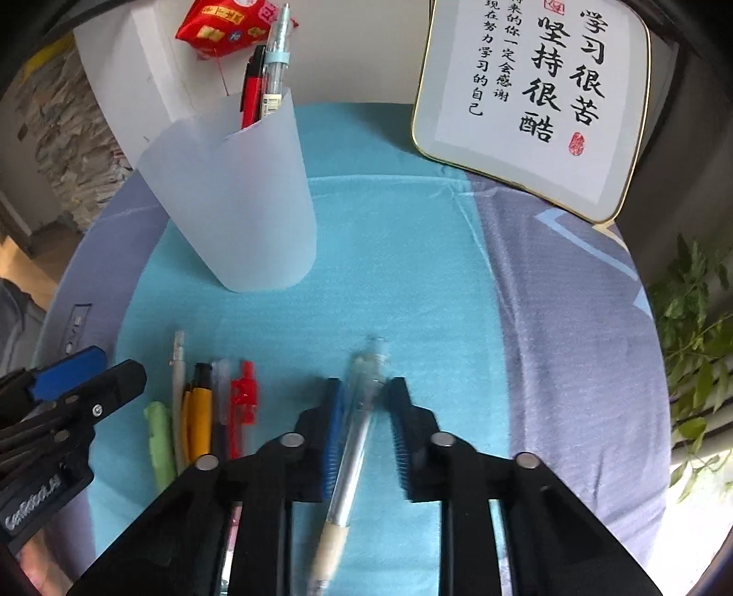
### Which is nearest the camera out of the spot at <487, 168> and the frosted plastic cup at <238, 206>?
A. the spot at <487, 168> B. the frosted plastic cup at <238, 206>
B

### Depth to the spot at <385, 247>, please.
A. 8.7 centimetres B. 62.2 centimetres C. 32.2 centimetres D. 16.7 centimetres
D

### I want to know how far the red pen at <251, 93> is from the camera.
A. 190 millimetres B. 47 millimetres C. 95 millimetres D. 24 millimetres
C

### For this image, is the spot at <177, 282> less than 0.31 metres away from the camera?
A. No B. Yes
B

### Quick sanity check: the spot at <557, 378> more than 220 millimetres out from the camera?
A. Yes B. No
B

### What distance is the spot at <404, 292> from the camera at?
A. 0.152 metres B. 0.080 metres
A

